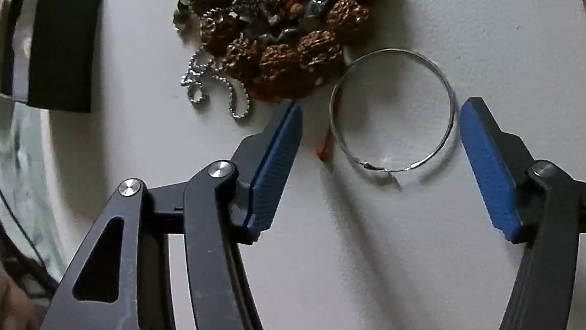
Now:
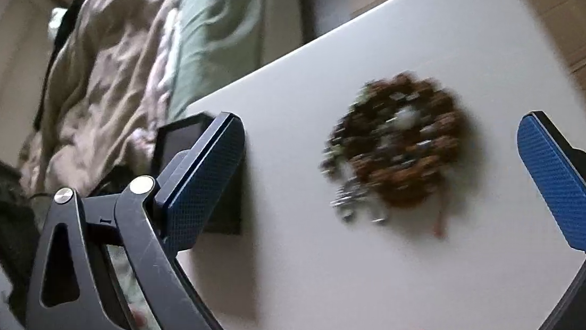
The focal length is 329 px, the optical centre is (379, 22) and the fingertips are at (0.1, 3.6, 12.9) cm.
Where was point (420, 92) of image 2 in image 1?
out of view
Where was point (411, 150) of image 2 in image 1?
[297, 11]
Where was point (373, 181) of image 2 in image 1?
[232, 55]
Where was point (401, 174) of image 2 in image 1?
[275, 54]
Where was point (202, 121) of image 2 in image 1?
out of view
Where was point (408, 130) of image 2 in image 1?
out of view
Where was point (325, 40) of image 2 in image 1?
out of view
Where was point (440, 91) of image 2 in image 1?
out of view
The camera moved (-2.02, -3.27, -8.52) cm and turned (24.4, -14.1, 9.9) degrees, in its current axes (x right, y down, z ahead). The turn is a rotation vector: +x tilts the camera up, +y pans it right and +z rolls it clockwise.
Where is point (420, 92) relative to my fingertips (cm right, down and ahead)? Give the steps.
Same point in image 1: out of view, so can't triangulate
Depth ≈ 22.8 cm
Right of the camera ≈ 3.0 cm
Down from the camera ≈ 4.9 cm
Offset = (right, down, depth) − fingertips = (3.0, 4.9, 22.8) − (0.1, 3.6, 12.9) = (2.9, 1.3, 9.9) cm
Between the fingers? no
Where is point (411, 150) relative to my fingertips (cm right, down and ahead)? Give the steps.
Same point in image 1: (297, 11)
Lens distortion: too large to triangulate
Depth ≈ 21.7 cm
Right of the camera ≈ 2.3 cm
Down from the camera ≈ 9.0 cm
Offset = (right, down, depth) − fingertips = (2.3, 9.0, 21.7) − (0.1, 3.6, 12.9) = (2.2, 5.4, 8.8) cm
Between the fingers? no
